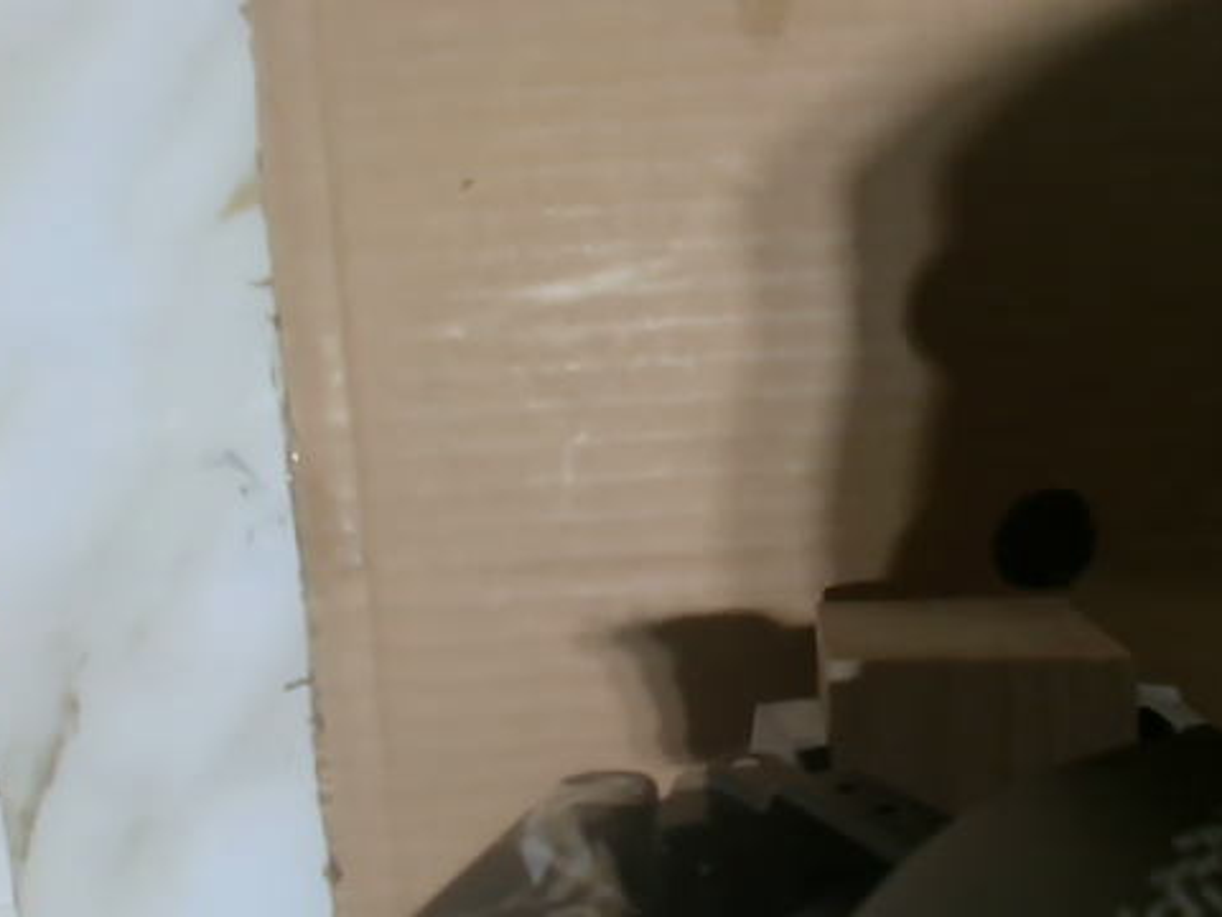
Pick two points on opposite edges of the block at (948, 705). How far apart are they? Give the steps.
Actual span ~ 4.1 cm
Edges: (829, 708), (1135, 702)
Span in pixels = sqrt((1135 - 829)**2 + (708 - 702)**2) = 306 px
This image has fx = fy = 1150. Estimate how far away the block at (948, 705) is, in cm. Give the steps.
Distance = focal length * actual span / span in pixels = 1150 * 4.1 / 306 = 15.4 cm
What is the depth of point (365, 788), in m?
0.249
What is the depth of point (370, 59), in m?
0.234
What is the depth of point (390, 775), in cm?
24.8
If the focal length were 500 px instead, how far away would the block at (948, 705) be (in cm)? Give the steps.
Distance = focal length * actual span / span in pixels = 500 * 4.1 / 306 = 6.7 cm
